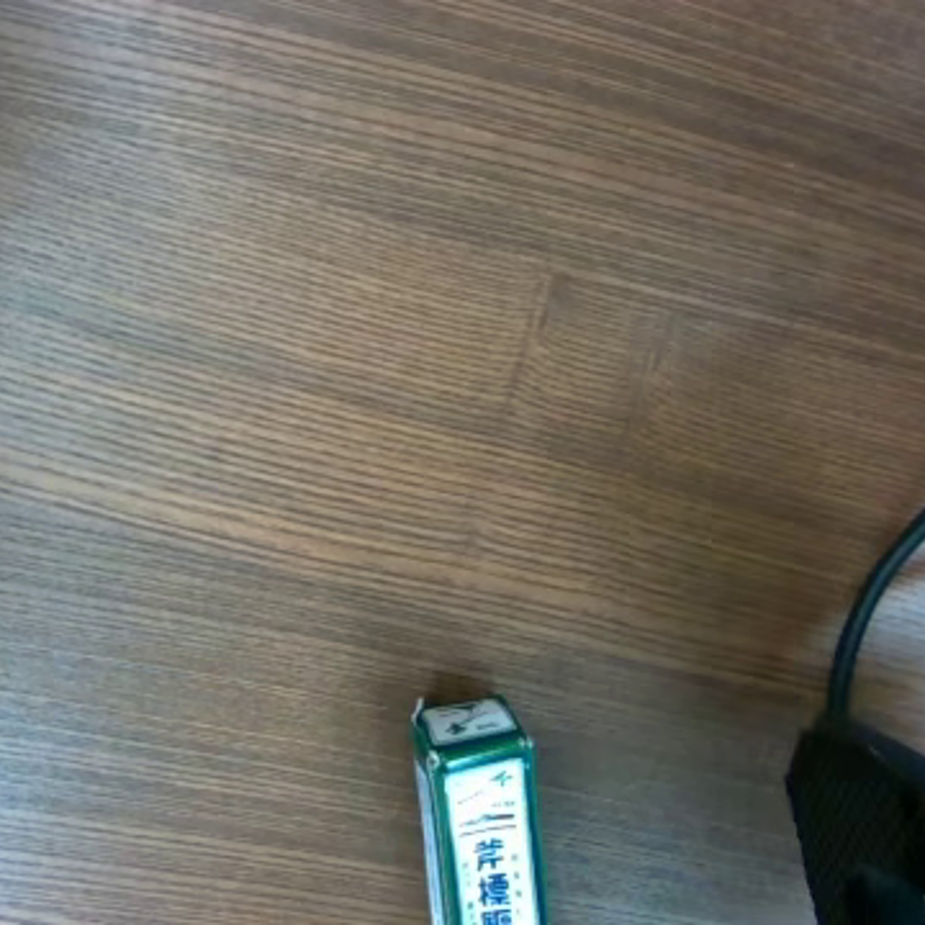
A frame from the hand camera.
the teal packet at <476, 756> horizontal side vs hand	right
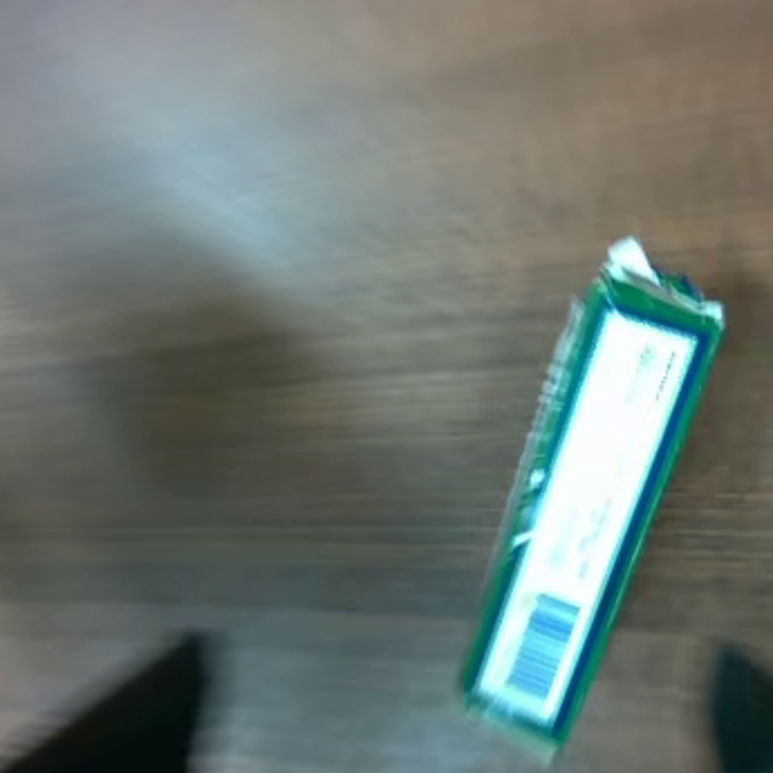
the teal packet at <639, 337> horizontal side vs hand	right
